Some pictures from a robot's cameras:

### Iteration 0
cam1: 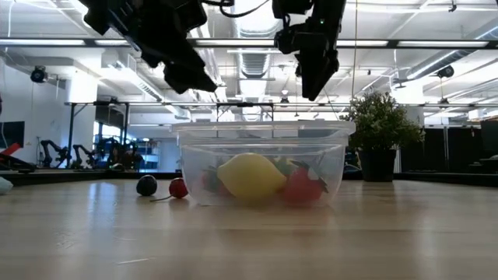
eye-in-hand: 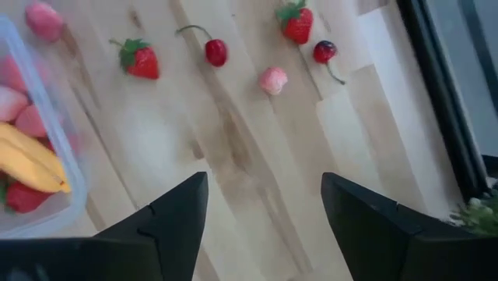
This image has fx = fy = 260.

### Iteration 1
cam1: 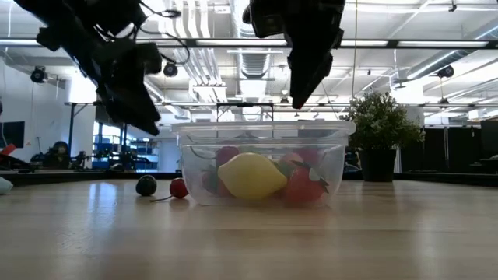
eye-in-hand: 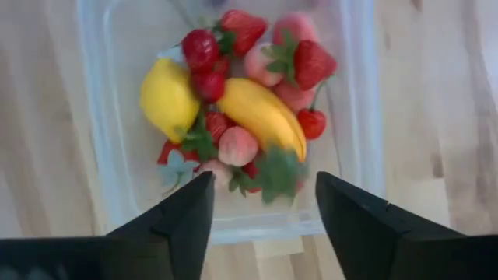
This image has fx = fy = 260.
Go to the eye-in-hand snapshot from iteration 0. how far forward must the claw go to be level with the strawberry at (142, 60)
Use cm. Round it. about 14 cm
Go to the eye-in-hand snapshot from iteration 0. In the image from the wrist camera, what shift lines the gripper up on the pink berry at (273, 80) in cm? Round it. 1 cm right / 2 cm up
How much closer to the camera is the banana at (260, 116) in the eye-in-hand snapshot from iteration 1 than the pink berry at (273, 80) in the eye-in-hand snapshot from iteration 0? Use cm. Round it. 8 cm
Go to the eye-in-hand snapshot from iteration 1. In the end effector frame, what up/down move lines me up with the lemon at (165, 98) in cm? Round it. 2 cm up
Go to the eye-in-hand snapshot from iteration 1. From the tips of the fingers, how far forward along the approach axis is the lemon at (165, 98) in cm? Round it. about 8 cm
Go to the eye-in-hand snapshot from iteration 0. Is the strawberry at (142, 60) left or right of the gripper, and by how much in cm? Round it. 11 cm left
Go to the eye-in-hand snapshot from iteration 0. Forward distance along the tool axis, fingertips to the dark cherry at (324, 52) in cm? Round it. about 18 cm
